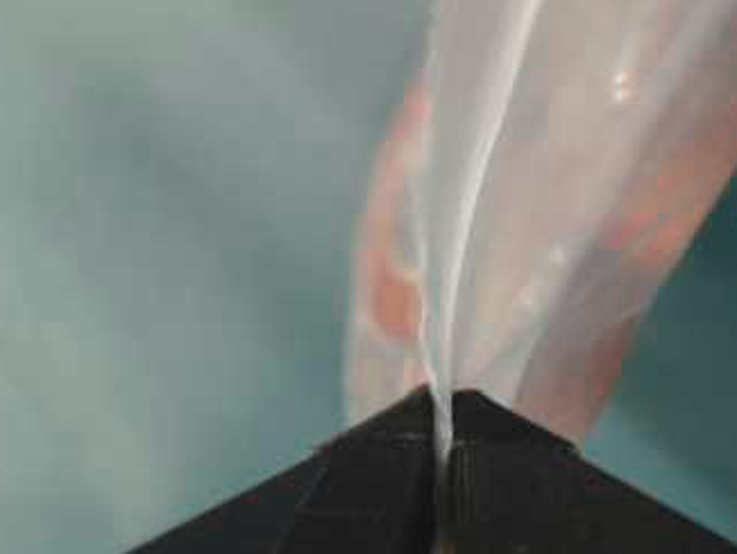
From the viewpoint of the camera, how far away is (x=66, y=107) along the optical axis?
427mm

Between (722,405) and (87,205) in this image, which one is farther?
(87,205)

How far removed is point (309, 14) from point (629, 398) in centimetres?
12.3

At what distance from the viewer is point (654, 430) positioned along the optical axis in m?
0.31

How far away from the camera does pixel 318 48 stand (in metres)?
0.36

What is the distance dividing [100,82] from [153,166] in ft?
0.10

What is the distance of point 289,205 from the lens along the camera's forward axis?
1.227 feet

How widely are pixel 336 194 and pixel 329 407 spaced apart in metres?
0.05

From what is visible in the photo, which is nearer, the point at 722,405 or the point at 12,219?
the point at 722,405

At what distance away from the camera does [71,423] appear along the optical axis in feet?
1.46

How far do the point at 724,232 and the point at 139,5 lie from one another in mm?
181

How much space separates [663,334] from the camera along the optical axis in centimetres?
30.5

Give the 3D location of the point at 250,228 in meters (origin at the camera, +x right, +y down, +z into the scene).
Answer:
(-0.030, -0.012, 0.385)

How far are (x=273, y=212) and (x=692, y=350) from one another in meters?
0.12

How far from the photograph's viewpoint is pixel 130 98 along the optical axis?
408 mm

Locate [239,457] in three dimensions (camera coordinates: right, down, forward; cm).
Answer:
(-3.5, 4.9, 39.8)

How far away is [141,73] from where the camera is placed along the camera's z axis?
0.40 metres

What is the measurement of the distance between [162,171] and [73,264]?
0.05m

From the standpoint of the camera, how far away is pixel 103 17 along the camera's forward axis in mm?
411

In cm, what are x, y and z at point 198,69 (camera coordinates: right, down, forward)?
(-4.4, -5.3, 38.9)
